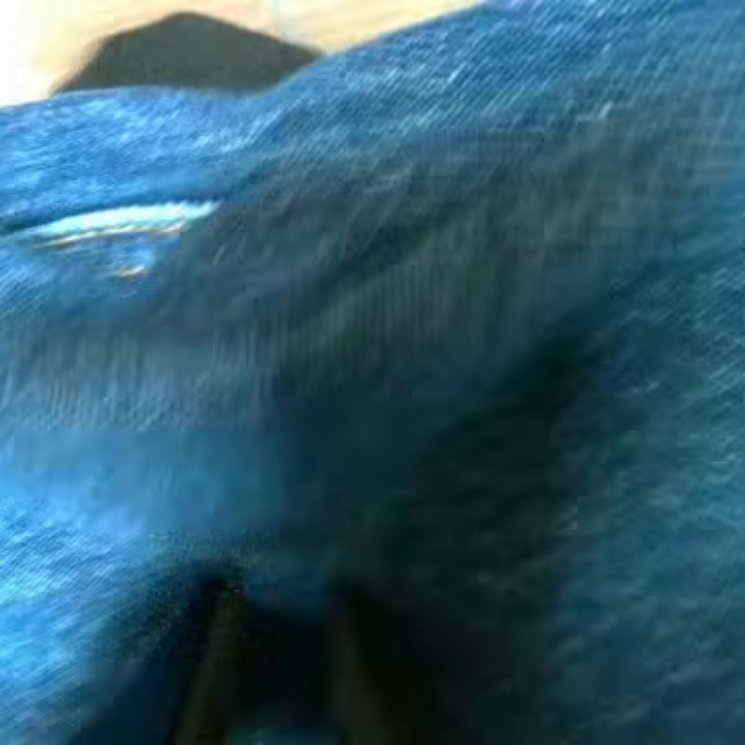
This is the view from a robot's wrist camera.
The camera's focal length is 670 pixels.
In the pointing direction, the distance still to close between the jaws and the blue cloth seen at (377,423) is 2.4 centimetres.
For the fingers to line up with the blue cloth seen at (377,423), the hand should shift 1.6 centimetres to the right.
